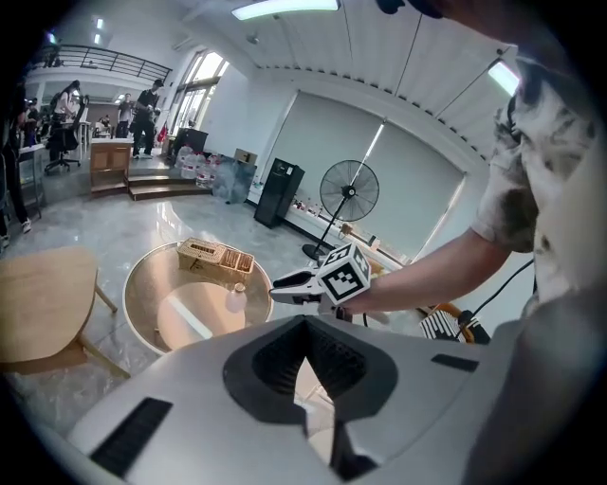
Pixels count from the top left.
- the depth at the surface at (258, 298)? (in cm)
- Around 62.3 centimeters.
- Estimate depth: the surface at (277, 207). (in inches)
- Around 86.8 inches.
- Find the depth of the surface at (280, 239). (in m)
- Around 2.208 meters.
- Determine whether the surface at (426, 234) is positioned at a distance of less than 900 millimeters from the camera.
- No.
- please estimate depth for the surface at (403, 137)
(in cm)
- Around 188.0 centimeters.
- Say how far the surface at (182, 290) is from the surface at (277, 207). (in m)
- Around 1.785 meters.
